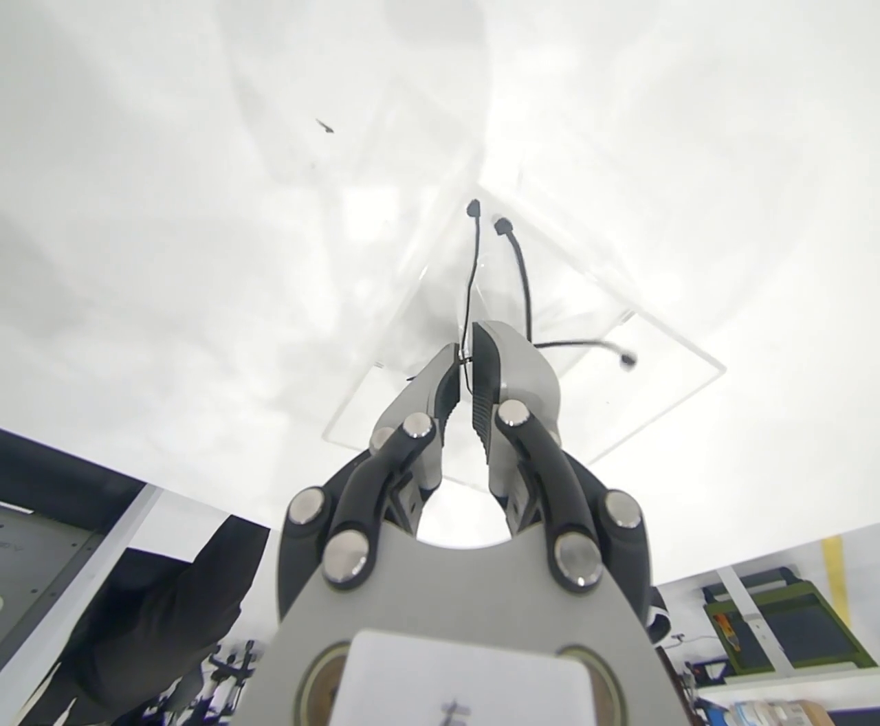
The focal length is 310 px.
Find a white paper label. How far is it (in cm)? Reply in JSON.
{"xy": [395, 679], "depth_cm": 4.5}
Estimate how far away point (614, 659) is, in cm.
4.7
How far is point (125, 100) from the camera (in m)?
0.09
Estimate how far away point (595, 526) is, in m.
0.07
